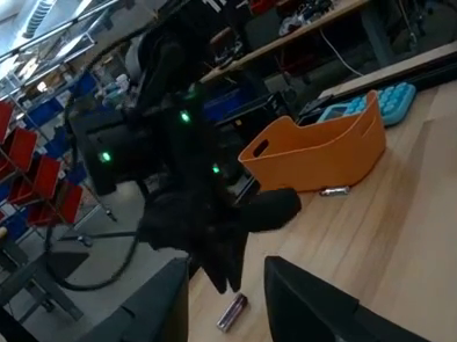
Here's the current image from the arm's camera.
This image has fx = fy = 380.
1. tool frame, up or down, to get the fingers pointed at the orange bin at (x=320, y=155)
Move the gripper down.
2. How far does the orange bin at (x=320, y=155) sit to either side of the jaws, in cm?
Should be 16.6 cm to the right.
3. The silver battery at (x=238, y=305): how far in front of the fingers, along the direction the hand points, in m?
0.280 m along the approach axis.
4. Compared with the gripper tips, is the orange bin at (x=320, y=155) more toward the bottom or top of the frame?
The orange bin at (x=320, y=155) is nearer the top of the frame than the gripper tips.
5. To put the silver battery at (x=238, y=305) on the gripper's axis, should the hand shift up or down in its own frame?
Shift down.
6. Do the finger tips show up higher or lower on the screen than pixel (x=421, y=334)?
The finger tips are higher in the image.
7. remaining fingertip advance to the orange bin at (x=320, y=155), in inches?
Estimated 15.8 in.
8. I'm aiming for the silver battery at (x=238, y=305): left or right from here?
The answer is right.
